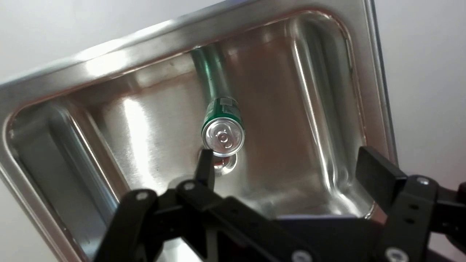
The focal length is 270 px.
Query: Tell me how wide the can at <222, 126> is.
Options: 52 mm | 228 mm | 109 mm | 476 mm
Result: 52 mm
Query: Give the depth of the can at <222, 126> relative to the camera.
Options: 487 mm | 330 mm
Result: 330 mm
